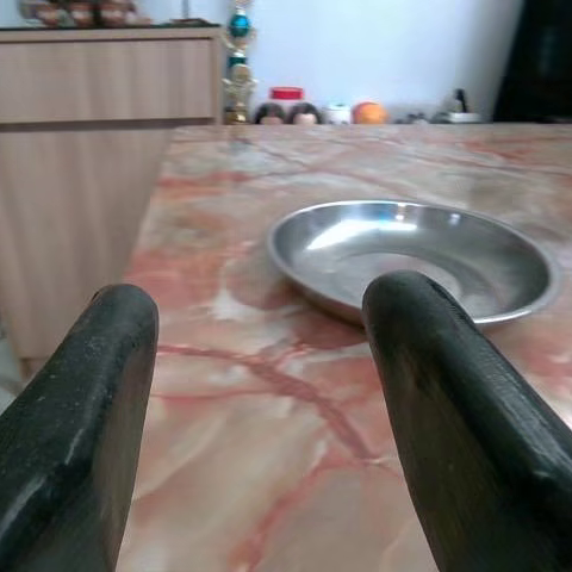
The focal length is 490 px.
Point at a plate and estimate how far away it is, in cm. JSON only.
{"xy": [414, 255], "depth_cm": 38.7}
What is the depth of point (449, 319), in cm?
8.2
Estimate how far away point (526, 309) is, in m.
0.273
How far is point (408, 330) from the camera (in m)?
0.087
